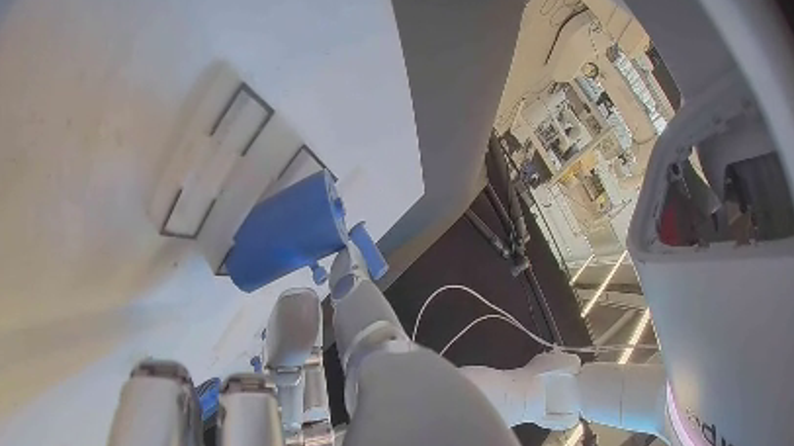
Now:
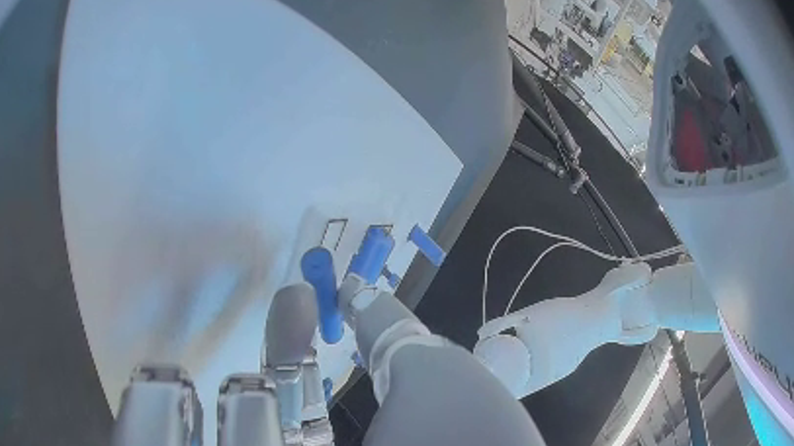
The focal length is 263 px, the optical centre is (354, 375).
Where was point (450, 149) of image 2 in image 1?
[420, 162]
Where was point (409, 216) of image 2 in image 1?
[362, 204]
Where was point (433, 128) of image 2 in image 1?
[415, 111]
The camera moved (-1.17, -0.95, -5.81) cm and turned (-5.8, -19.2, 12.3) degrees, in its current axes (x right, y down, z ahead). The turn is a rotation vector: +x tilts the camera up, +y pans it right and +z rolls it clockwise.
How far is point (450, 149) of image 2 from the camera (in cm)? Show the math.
Match in image 1: (420, 162)
Lens distortion: too large to triangulate
Depth ~ 22.1 cm
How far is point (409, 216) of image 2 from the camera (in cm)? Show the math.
Match in image 1: (362, 204)
Lens distortion: too large to triangulate
Depth ~ 24.1 cm
